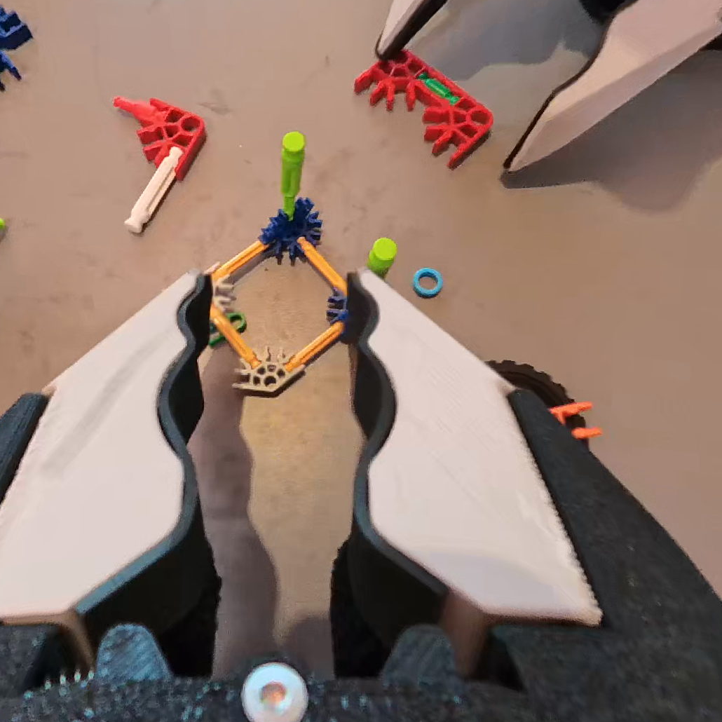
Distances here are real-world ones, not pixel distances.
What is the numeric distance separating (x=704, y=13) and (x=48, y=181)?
8.02 inches

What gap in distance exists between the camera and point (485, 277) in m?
0.193

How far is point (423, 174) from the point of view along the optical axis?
0.660ft

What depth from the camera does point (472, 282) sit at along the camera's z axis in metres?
0.192

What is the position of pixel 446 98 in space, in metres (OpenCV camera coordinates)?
(0.029, -0.095, 0.204)

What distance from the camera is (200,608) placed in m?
0.156

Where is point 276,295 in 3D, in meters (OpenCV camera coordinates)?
(-0.029, -0.022, 0.183)

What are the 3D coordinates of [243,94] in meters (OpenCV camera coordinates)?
(-0.045, -0.100, 0.203)

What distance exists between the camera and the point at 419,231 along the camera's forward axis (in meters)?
0.195

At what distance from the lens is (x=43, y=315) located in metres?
0.172

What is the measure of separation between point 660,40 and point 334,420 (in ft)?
0.459

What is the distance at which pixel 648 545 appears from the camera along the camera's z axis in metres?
0.076

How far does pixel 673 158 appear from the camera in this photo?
0.698ft

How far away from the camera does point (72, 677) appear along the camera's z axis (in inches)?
2.45
